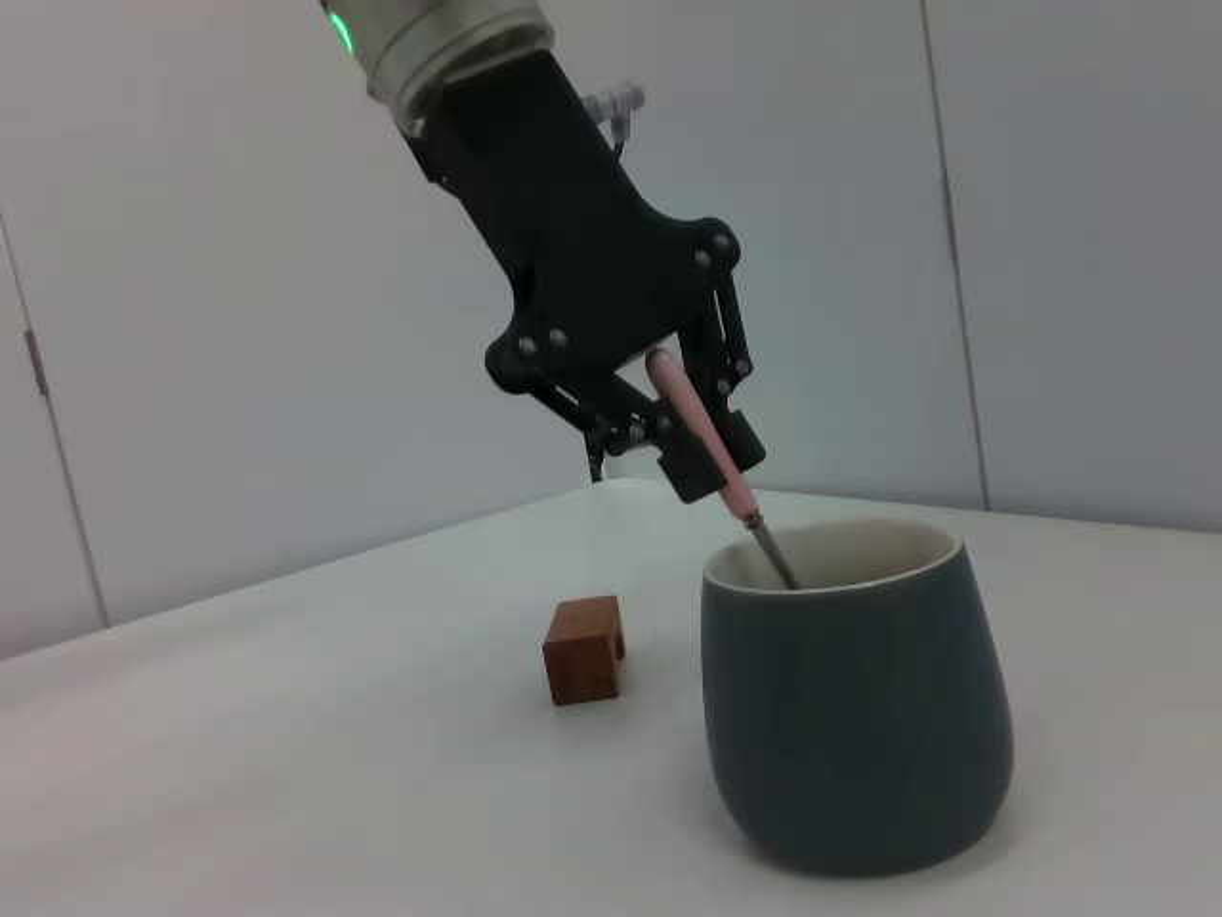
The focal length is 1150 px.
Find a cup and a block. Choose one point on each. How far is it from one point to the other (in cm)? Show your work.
Cup: at (860, 711), depth: about 34.1 cm
Block: at (583, 644), depth: about 54.0 cm
Difference in the image plane: about 8.9 cm
Depth difference = 54.0 - 34.1 = 19.9 cm
Total distance = sqrt(difference in the image plane^2 + depth difference^2) = sqrt(8.9^2 + 19.9^2) = 21.8 cm
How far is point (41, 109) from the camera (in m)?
0.807
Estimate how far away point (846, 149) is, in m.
0.741
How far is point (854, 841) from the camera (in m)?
0.349
